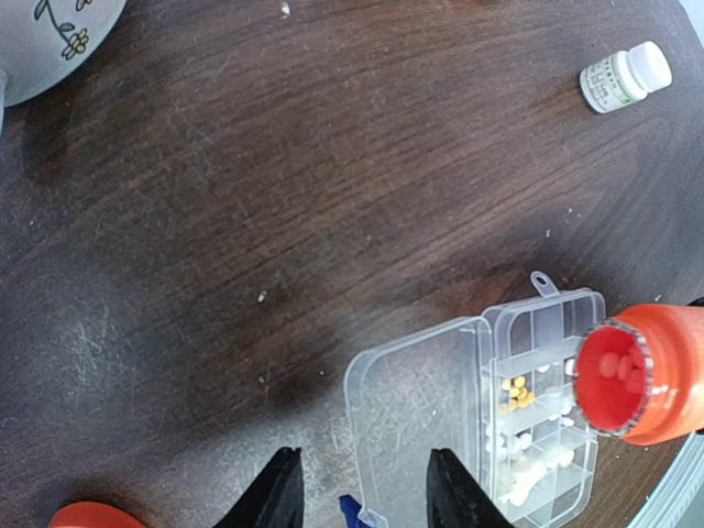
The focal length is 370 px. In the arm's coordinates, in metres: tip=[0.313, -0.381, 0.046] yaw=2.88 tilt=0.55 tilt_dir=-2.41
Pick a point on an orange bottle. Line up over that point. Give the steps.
Orange bottle: at (639, 384)
Going straight down, the gripper lands at: (333, 423)
Gap right in the picture ≈ 0.078 m
Gap up in the picture ≈ 0.019 m
Picture right, in the arm's axes = (cos(yaw), sin(yaw)) = (cos(2.88), sin(2.88)) = (-0.966, 0.259)
Picture up, in the arm's axes = (-sin(yaw), cos(yaw)) = (-0.259, -0.966)
Move = gap right × picture right + gap up × picture up = 0.078 × (-0.966, 0.259) + 0.019 × (-0.259, -0.966) = (-0.080, 0.002) m
Goal = tip + move = (0.313, -0.381) + (-0.080, 0.002) = (0.233, -0.379) m
Distance to move = √((-0.080)² + 0.002²) = 0.080 m
Lined up to begin with (within 0.02 m)? 0.080 ≥ 0.02, so no
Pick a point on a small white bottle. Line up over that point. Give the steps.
Small white bottle: at (622, 79)
Going straight down, the gripper lands at: (333, 423)
Gap right in the picture ≈ 0.143 m
Gap up in the picture ≈ 0.157 m
Picture right, in the arm's axes = (cos(yaw), sin(yaw)) = (cos(2.88), sin(2.88)) = (-0.966, 0.259)
Picture up, in the arm's axes = (-sin(yaw), cos(yaw)) = (-0.259, -0.966)
Move = gap right × picture right + gap up × picture up = 0.143 × (-0.966, 0.259) + 0.157 × (-0.259, -0.966) = (-0.179, -0.115) m
Goal = tip + move = (0.313, -0.381) + (-0.179, -0.115) = (0.134, -0.496) m
Distance to move = √((-0.179)² + (-0.115)²) = 0.213 m
Lined up to begin with (within 0.02 m)? 0.213 ≥ 0.02, so no
